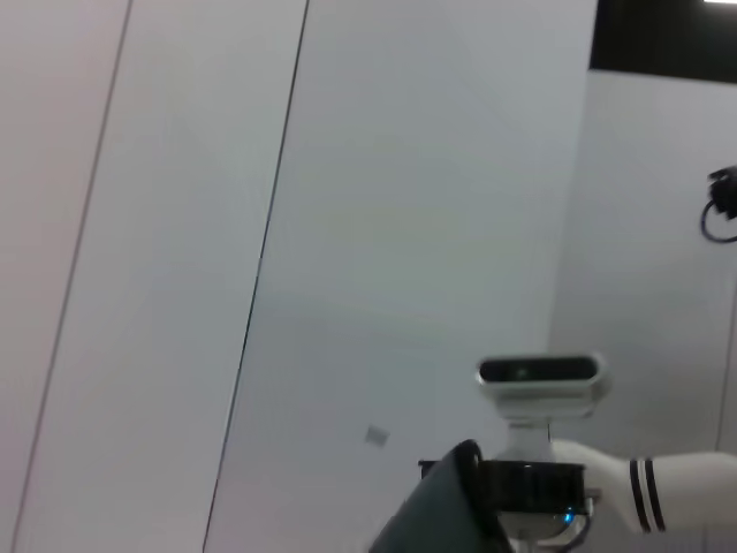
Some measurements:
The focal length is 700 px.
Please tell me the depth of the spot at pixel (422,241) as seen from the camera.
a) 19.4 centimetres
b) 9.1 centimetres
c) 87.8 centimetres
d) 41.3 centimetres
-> c)
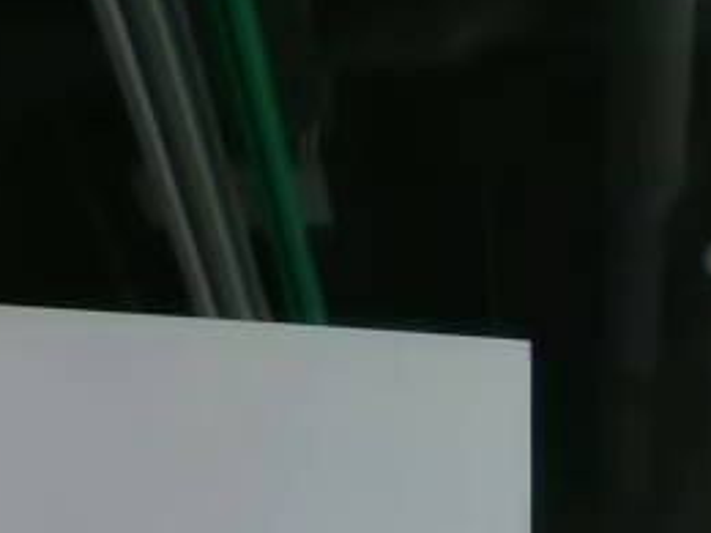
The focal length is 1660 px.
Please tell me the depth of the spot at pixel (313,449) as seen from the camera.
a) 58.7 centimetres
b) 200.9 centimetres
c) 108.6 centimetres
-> c)
